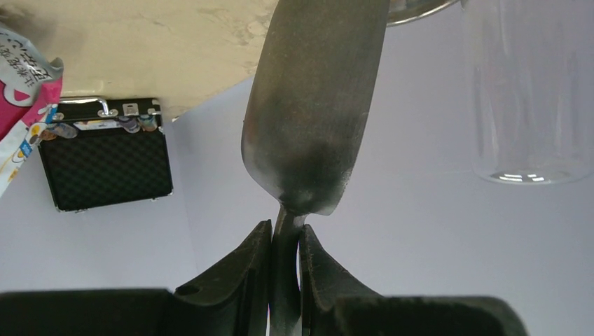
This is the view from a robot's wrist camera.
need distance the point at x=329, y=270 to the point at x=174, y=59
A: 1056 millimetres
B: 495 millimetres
B

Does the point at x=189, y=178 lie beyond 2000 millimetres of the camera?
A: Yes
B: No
B

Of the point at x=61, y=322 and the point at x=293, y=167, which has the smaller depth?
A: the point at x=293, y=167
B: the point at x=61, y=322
B

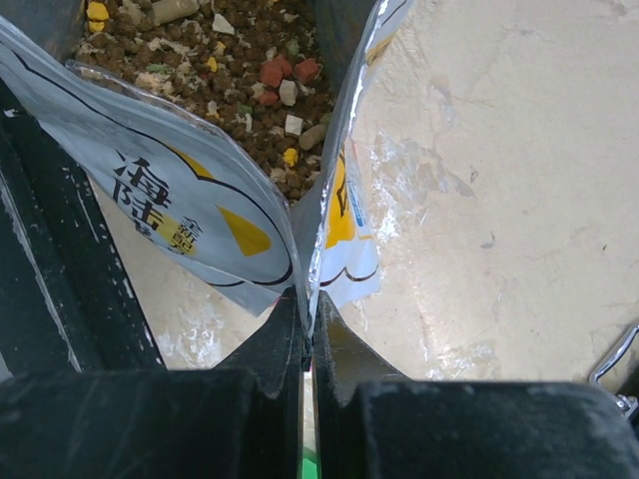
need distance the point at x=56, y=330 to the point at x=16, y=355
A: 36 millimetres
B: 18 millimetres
A

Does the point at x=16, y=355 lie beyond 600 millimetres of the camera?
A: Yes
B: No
B

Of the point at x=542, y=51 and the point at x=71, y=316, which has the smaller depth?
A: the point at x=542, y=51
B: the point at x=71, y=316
B

